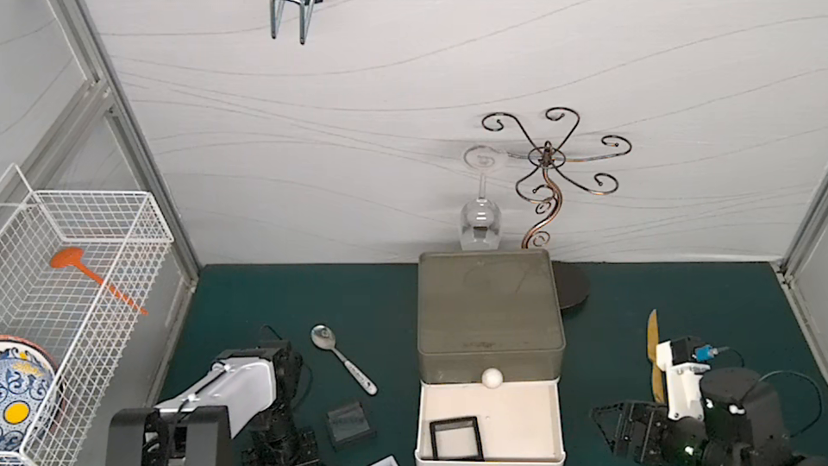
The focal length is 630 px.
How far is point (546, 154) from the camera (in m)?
0.939
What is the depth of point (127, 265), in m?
0.720
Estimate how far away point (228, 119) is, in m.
1.013
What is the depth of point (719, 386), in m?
0.607
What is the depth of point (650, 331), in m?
1.141
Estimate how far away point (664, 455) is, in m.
0.695
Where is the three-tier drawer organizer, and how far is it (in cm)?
(492, 347), 85.3 cm
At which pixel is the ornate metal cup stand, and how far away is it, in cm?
(538, 185), 87.2 cm
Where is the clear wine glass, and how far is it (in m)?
(479, 218), 0.971 m
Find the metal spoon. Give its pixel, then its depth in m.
(321, 335), 1.110 m
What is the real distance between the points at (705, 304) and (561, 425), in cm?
48.3
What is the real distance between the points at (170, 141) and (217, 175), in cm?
9.0
